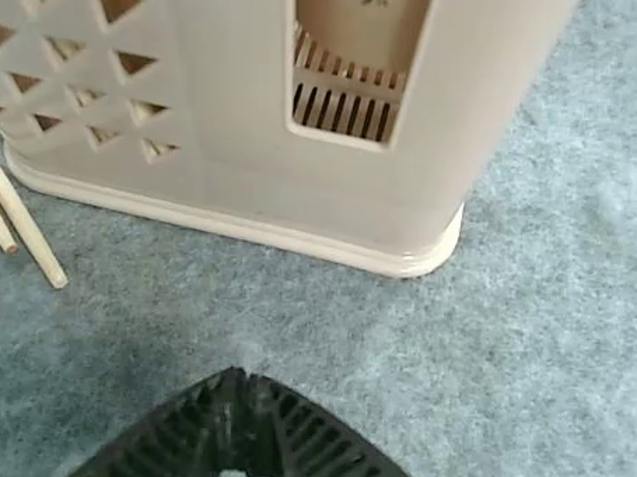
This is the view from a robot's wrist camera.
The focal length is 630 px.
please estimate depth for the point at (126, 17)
Somewhere near 123 millimetres.
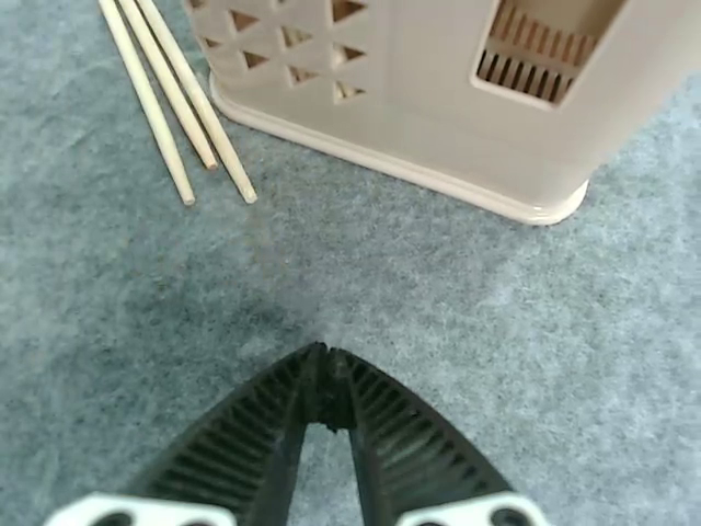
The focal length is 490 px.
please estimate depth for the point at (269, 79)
Somewhere near 158 millimetres.
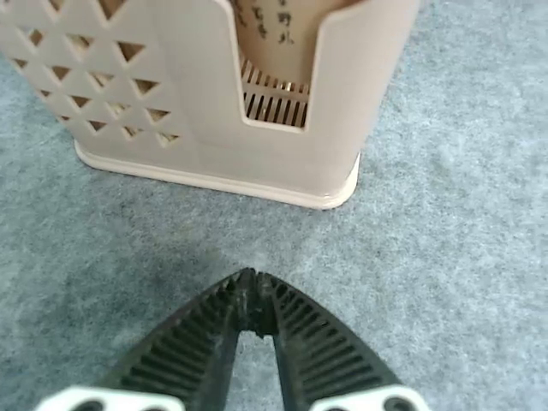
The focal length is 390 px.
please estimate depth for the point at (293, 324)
Somewhere near 101 millimetres.
